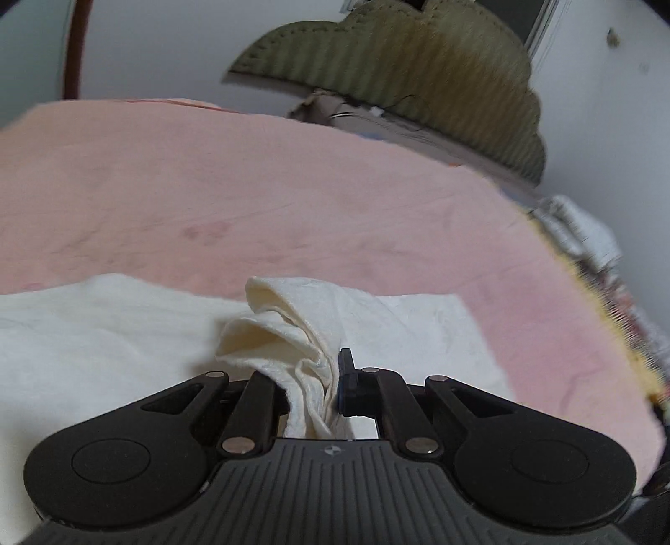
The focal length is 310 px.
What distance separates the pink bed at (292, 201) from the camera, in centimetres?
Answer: ~37.8 centimetres
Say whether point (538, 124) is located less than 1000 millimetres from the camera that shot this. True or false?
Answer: false
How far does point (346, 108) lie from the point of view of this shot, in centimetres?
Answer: ~106.4 centimetres
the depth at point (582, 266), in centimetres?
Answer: ~78.6 centimetres
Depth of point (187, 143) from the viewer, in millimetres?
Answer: ~391 millimetres
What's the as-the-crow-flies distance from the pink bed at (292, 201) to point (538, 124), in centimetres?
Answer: ~191.4 centimetres
